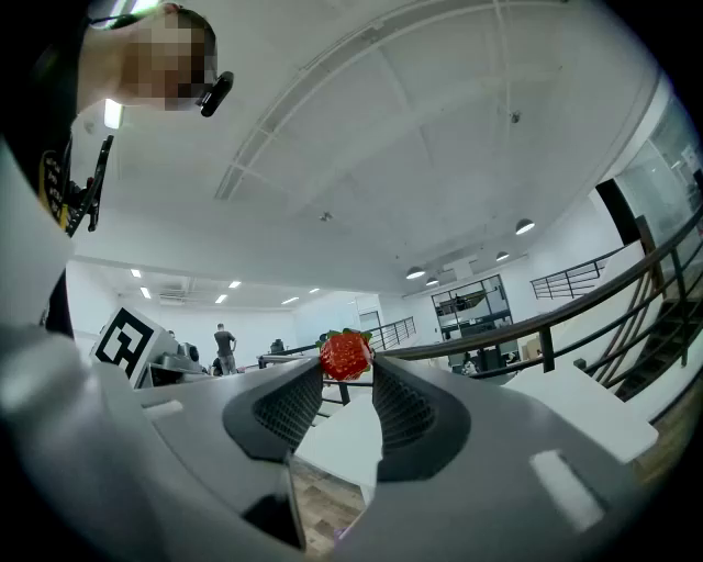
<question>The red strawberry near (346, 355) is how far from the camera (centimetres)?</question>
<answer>The range from the camera to the red strawberry near (346, 355) is 9.3 centimetres.</answer>
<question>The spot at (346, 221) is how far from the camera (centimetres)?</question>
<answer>The range from the camera to the spot at (346, 221) is 394.0 centimetres.</answer>
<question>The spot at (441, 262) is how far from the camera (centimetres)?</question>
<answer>The range from the camera to the spot at (441, 262) is 636.8 centimetres.</answer>
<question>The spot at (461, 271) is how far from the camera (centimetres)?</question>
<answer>The range from the camera to the spot at (461, 271) is 598.4 centimetres.</answer>
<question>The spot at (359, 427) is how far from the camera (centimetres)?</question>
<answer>The range from the camera to the spot at (359, 427) is 62.8 centimetres.</answer>
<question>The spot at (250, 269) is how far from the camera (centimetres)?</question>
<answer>The range from the camera to the spot at (250, 269) is 250.7 centimetres.</answer>
